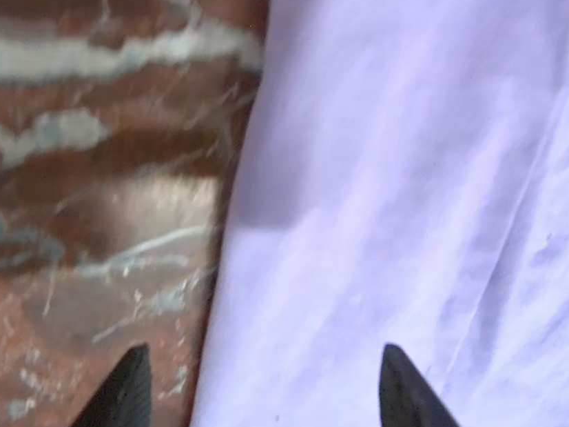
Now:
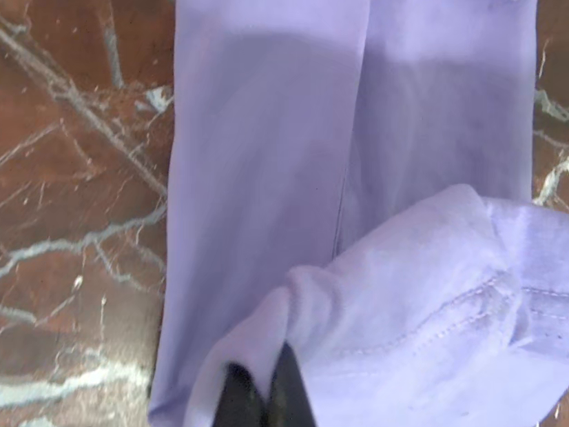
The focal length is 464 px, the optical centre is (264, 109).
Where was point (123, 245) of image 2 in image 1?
out of view
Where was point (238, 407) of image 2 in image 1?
on the gripper
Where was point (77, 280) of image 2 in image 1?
out of view
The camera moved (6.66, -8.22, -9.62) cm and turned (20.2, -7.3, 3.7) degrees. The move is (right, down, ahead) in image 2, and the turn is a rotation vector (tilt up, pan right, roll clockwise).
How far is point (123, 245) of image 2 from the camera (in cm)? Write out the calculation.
In image 1: out of view, so can't triangulate
Depth ≈ 19.8 cm
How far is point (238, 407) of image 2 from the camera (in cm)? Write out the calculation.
In image 1: it moves with the camera, so can't triangulate
Depth ≈ 7.6 cm
